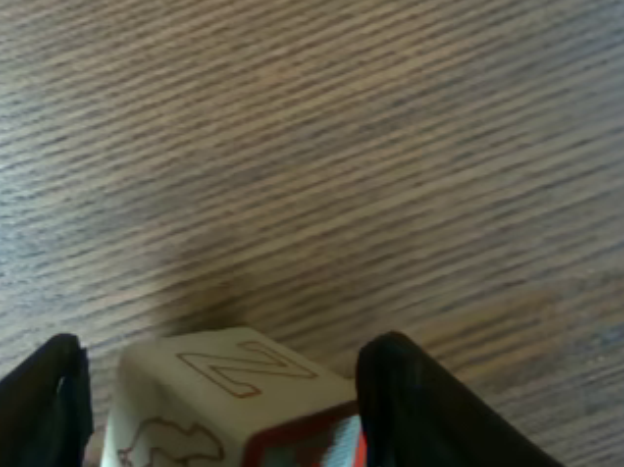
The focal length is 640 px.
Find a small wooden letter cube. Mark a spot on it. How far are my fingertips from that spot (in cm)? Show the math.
Where the fingertips would meet: at (229, 368), depth: about 9.5 cm
Small wooden letter cube: at (230, 422), depth: about 8.4 cm
Forward = object depth - fingertip depth = 8.4 - 9.5 = -1.1 cm
Right of the fingertips: about 0.0 cm
Down from the fingertips: about 0.3 cm
Total distance = sqrt(forward^2 + right^2 + down^2) = sqrt((-1.1)^2 + 0.0^2 + 0.3^2) = 1.1 cm
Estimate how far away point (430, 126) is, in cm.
12.2
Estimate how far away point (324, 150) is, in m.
0.122
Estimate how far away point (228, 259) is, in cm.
12.4
